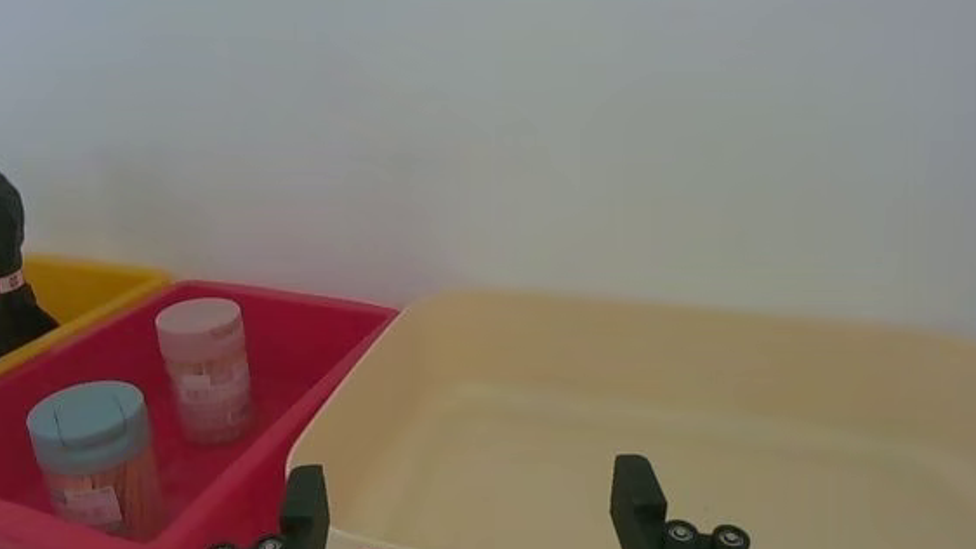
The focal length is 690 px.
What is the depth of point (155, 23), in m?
0.454
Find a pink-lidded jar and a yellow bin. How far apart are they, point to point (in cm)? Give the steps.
Pink-lidded jar: at (202, 336), depth: about 39.5 cm
Yellow bin: at (79, 292), depth: about 53.5 cm
Offset in the image plane: about 15.2 cm
Depth offset = 53.5 - 39.5 = 14.0 cm
Straight-line distance = sqrt(offset in the image plane^2 + depth offset^2) = sqrt(15.2^2 + 14.0^2) = 20.7 cm
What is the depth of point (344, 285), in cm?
50.0
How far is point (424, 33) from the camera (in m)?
0.407
